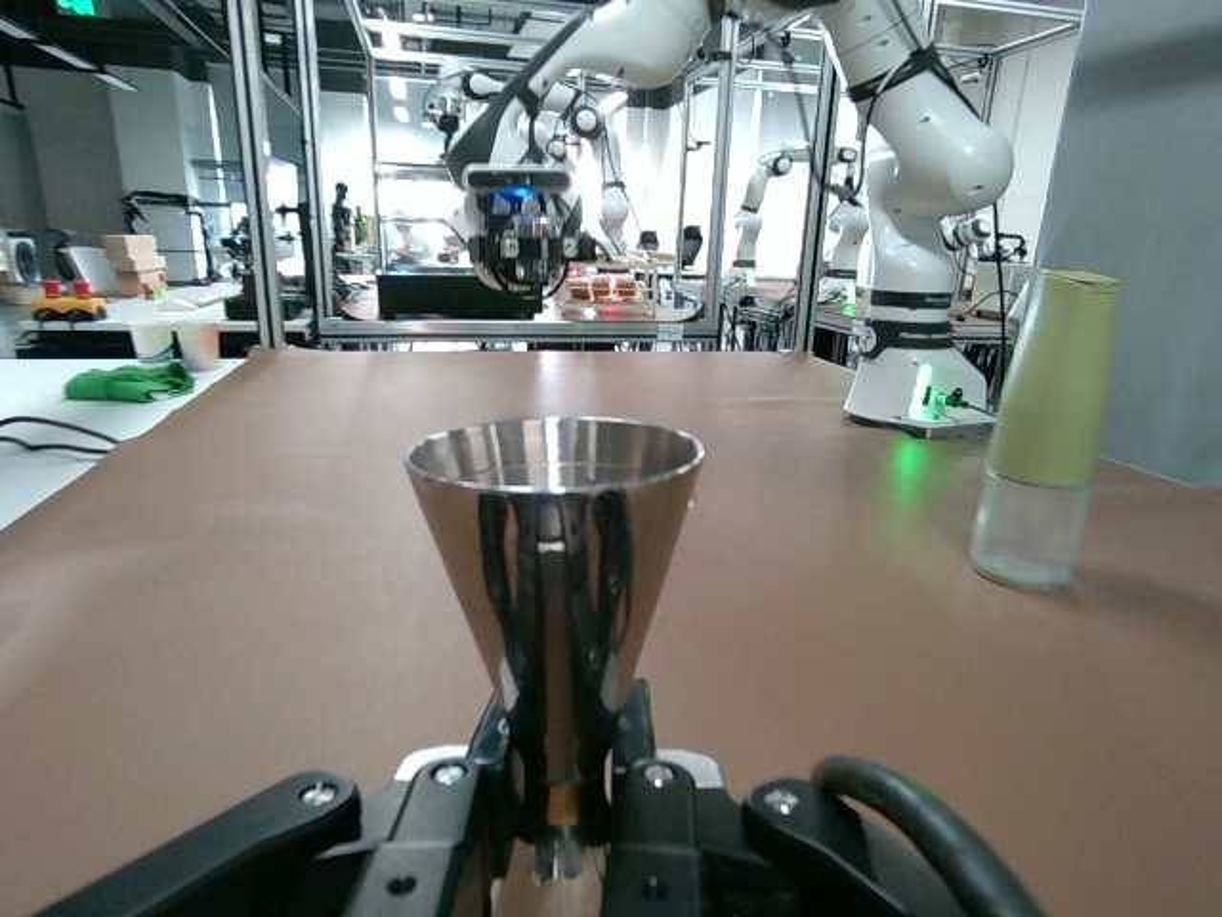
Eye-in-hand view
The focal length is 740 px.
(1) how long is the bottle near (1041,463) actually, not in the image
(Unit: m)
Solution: 0.233 meters
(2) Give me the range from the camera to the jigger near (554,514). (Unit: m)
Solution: 0.104 meters
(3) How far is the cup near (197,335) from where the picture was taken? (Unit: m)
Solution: 1.337 meters
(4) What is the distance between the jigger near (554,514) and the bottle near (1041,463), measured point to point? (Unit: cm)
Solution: 53.8 centimeters
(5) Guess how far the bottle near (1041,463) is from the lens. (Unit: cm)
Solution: 53.8 centimeters
